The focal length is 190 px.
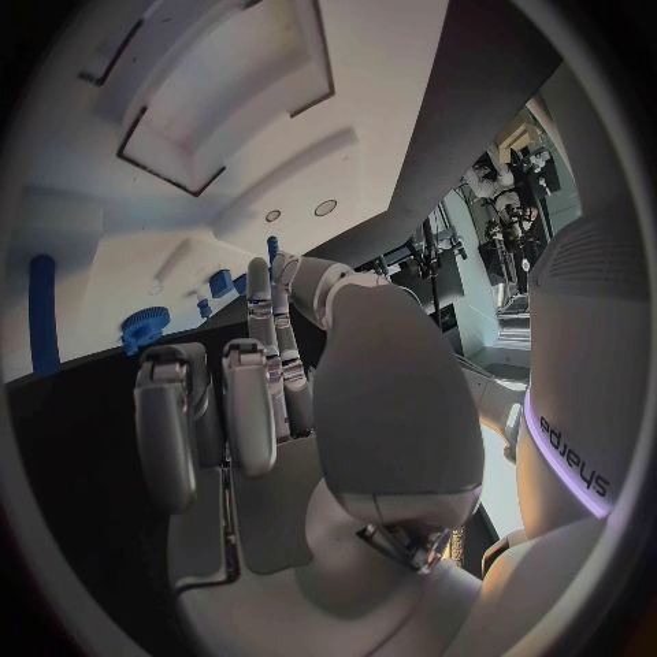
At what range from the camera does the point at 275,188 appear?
0.332 ft

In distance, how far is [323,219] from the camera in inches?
6.94

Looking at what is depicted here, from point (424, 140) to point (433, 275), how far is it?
72.4 cm

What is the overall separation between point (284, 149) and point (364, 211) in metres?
0.15

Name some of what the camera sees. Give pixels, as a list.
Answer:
- gear (143, 330)
- long blue bar (43, 312)

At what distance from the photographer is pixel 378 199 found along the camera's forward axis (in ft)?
0.63

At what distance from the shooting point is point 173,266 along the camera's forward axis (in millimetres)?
117

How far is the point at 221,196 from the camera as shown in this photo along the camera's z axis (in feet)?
0.30

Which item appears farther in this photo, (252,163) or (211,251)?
(211,251)

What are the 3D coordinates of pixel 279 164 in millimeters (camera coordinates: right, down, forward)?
(-26, -77, 91)

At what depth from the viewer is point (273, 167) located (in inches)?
3.57

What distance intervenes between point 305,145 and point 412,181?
6.66 inches

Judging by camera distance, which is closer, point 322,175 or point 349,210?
point 322,175

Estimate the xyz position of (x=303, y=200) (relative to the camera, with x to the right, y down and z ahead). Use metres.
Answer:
(-0.015, -0.078, 0.127)

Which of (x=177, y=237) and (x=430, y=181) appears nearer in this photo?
(x=177, y=237)

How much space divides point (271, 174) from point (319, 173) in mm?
32

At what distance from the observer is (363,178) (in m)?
0.14

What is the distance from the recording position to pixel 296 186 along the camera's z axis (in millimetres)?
109
